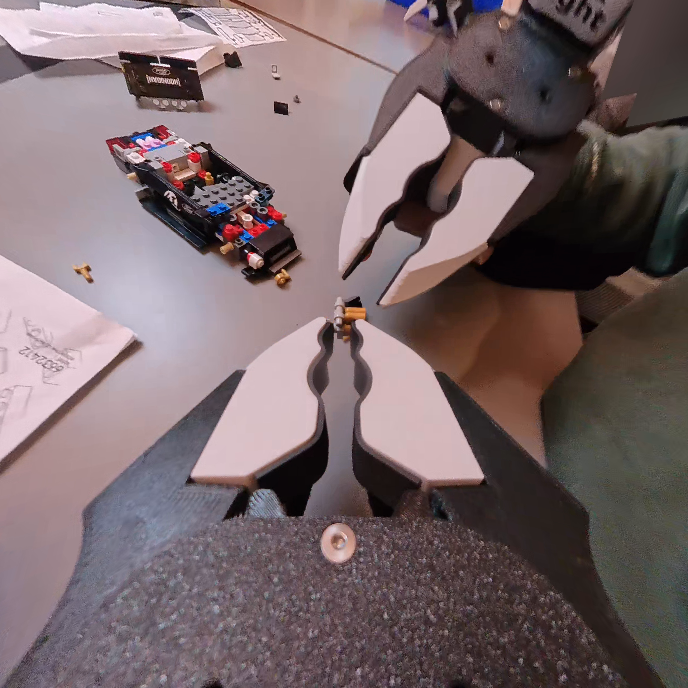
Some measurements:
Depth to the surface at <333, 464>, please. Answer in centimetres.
It's about 16.3 centimetres away.

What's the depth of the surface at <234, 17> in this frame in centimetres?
The camera is 42.6 centimetres from the surface at <234, 17>.

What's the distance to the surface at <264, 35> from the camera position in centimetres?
It's about 43.0 centimetres away.

